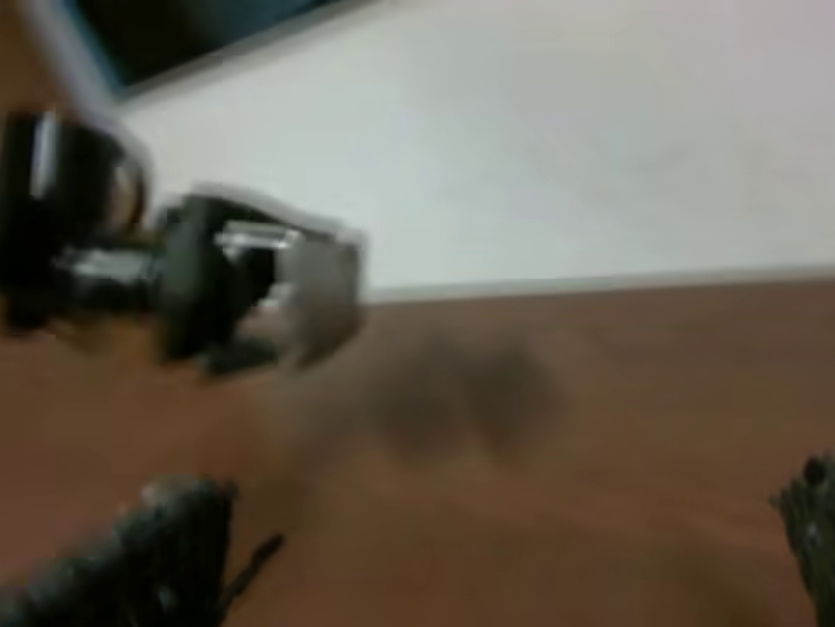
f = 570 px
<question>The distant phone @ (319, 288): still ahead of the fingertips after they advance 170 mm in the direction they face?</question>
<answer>yep</answer>
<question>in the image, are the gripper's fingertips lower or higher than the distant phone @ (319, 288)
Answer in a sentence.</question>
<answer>The gripper's fingertips are lower in the image.</answer>
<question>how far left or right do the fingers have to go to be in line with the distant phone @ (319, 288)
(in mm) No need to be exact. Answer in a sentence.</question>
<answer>In the left-right direction, the distant phone @ (319, 288) is displaced from the claw by 112 mm to the left.</answer>
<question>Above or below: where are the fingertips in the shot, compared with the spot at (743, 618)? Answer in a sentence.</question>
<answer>In the shot, the fingertips are above the spot at (743, 618).</answer>
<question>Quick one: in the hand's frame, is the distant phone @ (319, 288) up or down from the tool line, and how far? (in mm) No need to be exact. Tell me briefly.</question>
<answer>It's 63 mm down.</answer>
